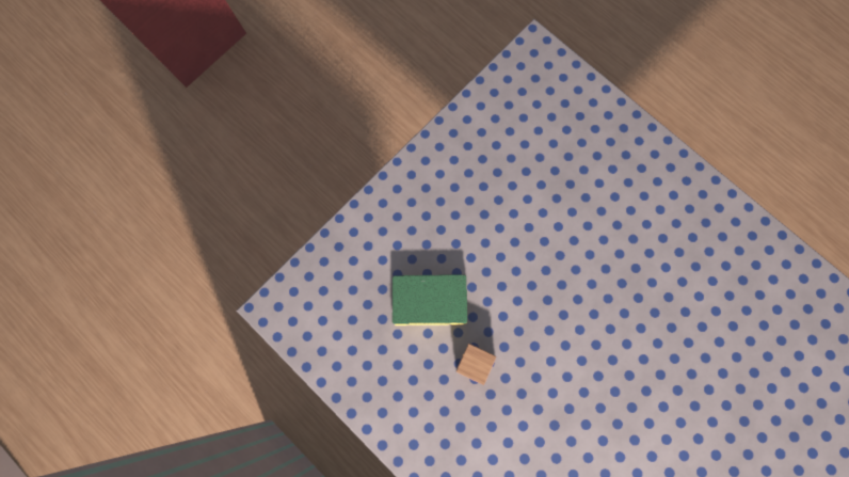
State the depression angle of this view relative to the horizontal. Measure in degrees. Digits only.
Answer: 77
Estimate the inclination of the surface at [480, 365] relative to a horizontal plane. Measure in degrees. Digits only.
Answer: 0
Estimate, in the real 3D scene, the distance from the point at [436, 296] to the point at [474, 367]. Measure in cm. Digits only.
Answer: 11.5
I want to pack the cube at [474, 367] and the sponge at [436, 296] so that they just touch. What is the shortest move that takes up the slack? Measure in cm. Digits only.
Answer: 3.0
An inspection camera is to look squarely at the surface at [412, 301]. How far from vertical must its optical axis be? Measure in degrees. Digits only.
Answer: 0
